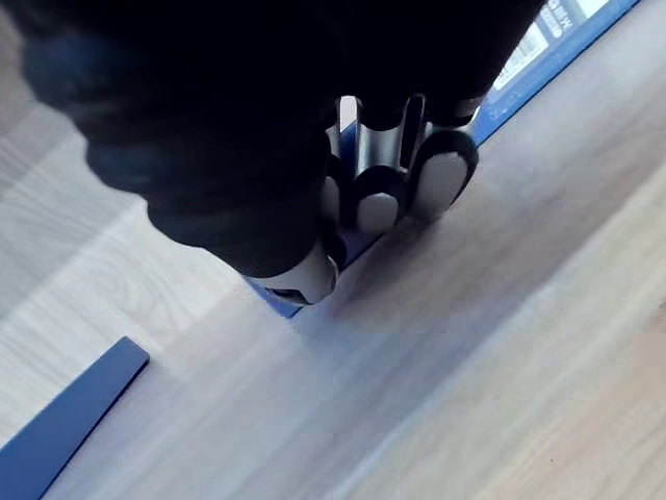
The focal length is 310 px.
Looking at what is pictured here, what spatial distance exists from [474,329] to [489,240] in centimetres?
3.7

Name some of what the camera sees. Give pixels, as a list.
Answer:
- blue folder [516, 92]

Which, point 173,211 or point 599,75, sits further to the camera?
point 599,75

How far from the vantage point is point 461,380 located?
62mm

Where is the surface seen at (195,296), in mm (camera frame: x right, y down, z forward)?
(-162, 43, 389)

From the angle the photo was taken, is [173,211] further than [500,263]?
No

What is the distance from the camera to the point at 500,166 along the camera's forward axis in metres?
0.127

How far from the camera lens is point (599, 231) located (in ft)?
0.209

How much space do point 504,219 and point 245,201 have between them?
0.079 m

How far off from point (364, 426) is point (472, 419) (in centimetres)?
2.3

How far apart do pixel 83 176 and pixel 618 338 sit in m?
0.438

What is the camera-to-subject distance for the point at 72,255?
13.95 inches

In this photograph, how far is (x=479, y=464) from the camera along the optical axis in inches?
2.43

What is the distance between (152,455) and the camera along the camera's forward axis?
13.7cm

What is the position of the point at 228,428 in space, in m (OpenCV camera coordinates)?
(-0.035, 0.061, 0.114)

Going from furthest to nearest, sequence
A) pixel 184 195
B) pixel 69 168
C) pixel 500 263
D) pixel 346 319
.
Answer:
pixel 69 168
pixel 346 319
pixel 500 263
pixel 184 195

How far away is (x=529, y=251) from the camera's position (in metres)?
0.077

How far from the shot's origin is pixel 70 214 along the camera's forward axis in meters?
0.343
